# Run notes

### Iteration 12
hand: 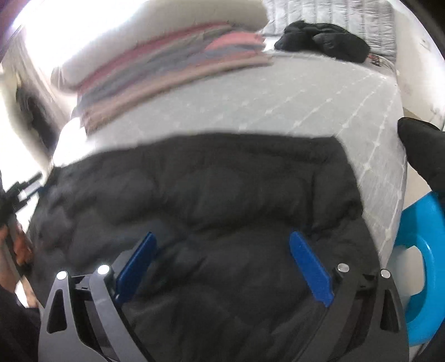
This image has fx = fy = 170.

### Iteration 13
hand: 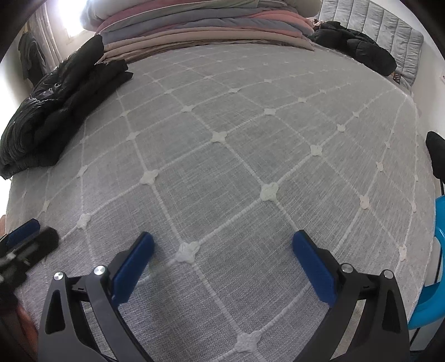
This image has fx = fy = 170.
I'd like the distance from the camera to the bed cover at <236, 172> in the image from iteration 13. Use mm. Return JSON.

{"value_mm": 135}

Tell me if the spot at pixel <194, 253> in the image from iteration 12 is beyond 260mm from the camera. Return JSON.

{"value": false}

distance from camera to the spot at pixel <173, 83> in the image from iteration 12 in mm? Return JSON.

{"value_mm": 591}

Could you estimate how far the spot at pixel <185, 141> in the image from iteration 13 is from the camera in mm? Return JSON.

{"value_mm": 155}

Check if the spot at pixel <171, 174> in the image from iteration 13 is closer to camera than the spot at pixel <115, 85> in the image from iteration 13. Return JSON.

{"value": true}

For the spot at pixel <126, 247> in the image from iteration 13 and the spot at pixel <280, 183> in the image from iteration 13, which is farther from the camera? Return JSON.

{"value": "spot at pixel <280, 183> in the image from iteration 13"}

